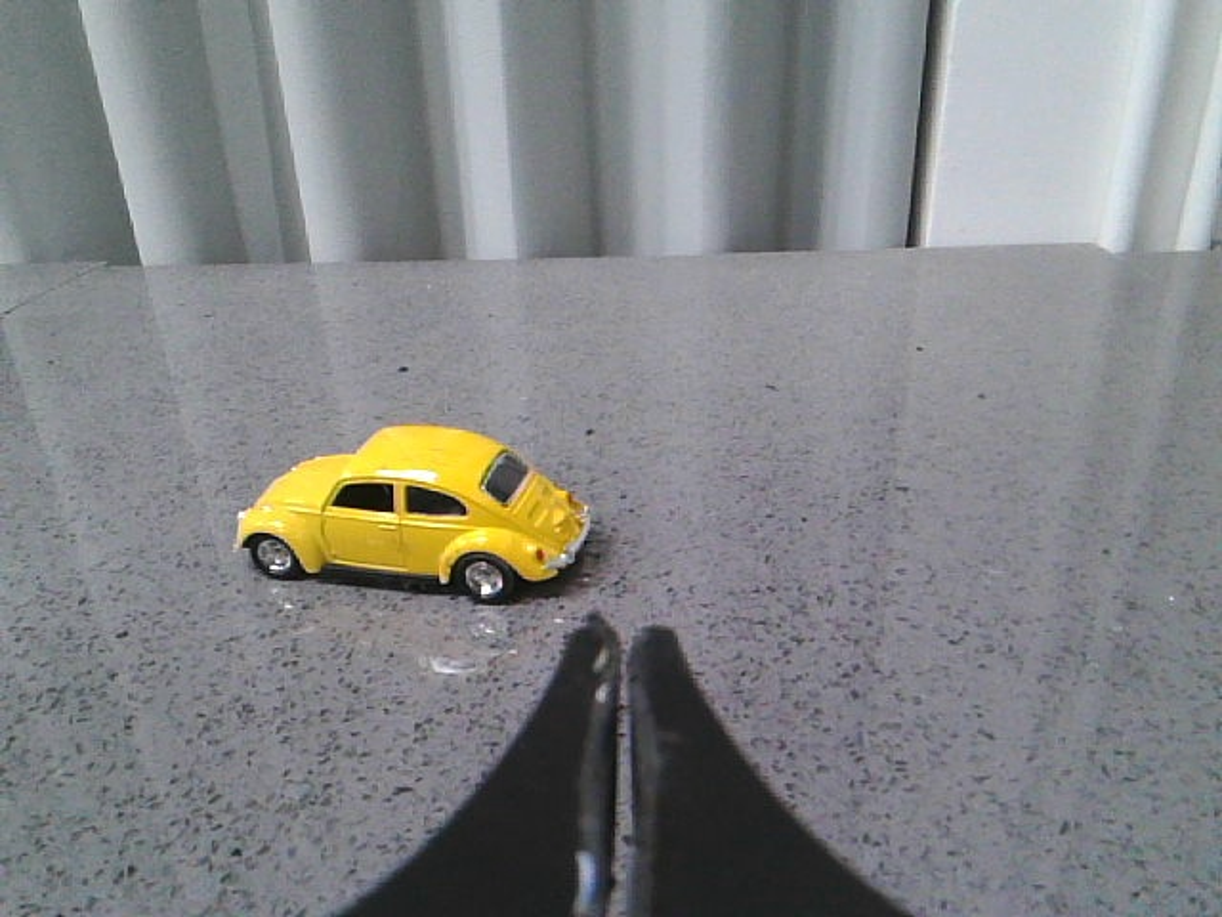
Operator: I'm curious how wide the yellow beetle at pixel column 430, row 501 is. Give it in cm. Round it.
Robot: 5
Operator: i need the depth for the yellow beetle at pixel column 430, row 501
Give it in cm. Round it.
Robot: 28
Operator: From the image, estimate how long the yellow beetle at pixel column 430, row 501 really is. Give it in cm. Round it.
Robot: 10
